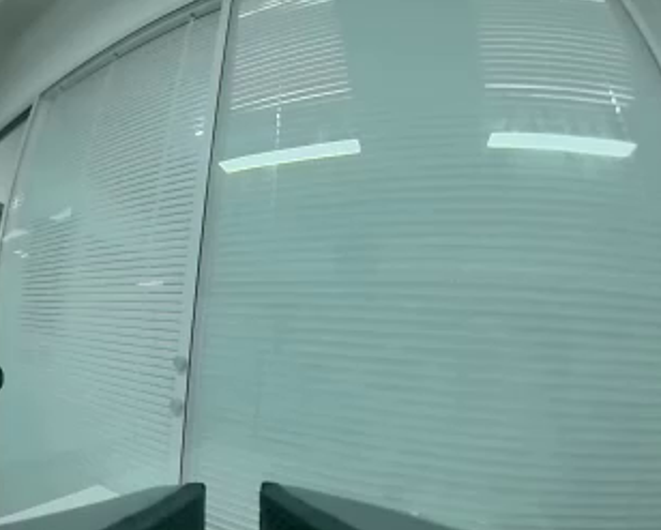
1. Which one is more in the foreground, the blinds at (464,284) or the spot at pixel (280,149)?
Looks like the blinds at (464,284).
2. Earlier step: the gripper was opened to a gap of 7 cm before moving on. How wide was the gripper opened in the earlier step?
The gripper was opened to 7 cm.
3. Give me the depth of the spot at pixel (140,269). In centimetres, please.
70.3cm.
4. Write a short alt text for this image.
A robot gripper's view of a glass wall with slatted blinds and reflected lights.
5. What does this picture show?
It shows tall glass panels with horizontal slats visible and bright ceiling lights reflected in them, with the tips of a gripper at the bottom edge.
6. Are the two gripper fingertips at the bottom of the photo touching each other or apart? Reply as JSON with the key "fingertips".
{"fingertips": "apart"}
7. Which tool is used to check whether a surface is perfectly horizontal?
A spirit level
